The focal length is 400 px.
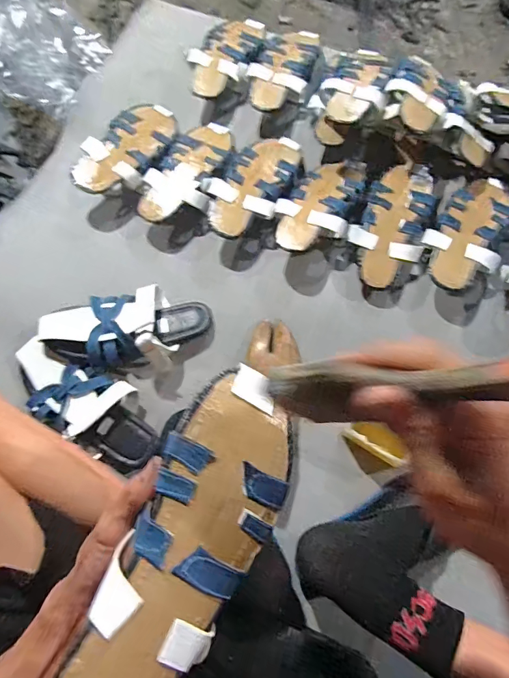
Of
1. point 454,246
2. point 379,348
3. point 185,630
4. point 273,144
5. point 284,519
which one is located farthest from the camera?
point 273,144

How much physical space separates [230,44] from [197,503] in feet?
2.681

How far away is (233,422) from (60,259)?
1.645 ft

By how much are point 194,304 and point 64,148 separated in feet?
1.218

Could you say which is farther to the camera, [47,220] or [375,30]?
[375,30]

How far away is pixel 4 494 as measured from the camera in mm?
391

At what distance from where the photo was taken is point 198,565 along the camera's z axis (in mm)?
262

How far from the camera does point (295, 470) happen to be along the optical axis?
598mm

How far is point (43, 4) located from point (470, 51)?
857mm

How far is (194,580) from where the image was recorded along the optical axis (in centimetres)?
26.0

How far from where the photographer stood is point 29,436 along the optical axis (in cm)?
40.6

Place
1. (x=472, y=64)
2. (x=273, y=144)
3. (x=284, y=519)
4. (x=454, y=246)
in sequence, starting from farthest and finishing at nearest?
(x=472, y=64), (x=273, y=144), (x=454, y=246), (x=284, y=519)

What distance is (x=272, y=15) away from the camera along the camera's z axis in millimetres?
833

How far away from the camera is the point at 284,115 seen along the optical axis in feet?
2.441

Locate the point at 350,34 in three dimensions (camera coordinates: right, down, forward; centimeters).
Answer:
(19.5, -61.8, 81.7)

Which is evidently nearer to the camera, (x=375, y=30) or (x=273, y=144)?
(x=273, y=144)

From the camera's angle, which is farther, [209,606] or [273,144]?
[273,144]

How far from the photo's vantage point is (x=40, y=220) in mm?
666

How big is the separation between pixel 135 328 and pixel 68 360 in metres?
0.107

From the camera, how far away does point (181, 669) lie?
0.246 metres

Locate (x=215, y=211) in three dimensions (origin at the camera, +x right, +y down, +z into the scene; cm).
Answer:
(-6.3, -20.9, 65.9)

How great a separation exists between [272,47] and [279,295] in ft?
1.575

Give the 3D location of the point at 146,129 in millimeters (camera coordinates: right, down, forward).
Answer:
(-188, -363, 699)
